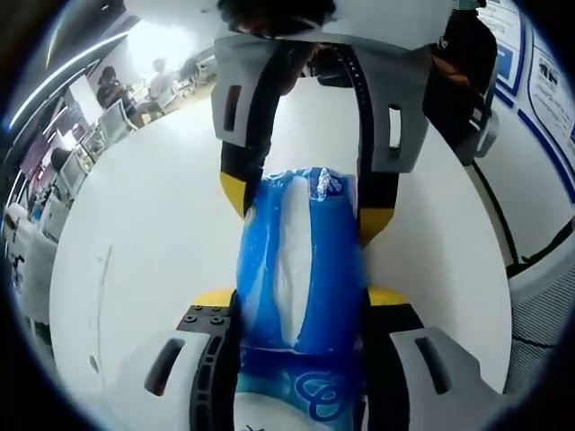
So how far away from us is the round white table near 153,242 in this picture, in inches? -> 7.6 in or so.
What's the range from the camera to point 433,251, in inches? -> Around 5.6 in.
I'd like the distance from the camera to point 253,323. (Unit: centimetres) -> Roughly 8.5 cm.
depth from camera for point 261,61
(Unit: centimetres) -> I'd estimate 6.5 cm.
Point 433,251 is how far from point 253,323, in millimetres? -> 165 mm or so.
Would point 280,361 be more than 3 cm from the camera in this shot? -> Yes
